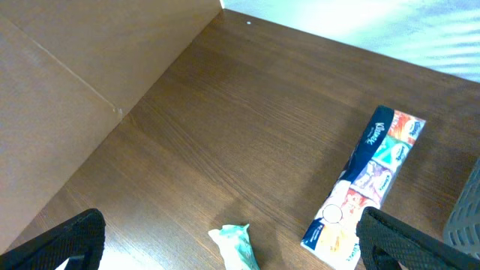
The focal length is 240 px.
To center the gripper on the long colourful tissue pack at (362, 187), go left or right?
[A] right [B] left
[A] right
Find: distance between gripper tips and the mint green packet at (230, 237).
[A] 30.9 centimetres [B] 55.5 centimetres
[A] 30.9 centimetres
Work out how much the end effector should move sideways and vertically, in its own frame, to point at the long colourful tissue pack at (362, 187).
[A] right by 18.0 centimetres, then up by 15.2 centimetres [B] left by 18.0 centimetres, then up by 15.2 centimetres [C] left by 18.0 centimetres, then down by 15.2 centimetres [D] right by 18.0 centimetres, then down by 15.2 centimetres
[D] right by 18.0 centimetres, then down by 15.2 centimetres
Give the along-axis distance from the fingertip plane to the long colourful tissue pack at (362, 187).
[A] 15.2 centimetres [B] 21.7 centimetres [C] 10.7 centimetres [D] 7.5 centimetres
[B] 21.7 centimetres
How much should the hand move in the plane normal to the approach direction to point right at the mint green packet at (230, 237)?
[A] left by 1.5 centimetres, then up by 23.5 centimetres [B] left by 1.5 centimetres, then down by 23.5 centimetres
[B] left by 1.5 centimetres, then down by 23.5 centimetres
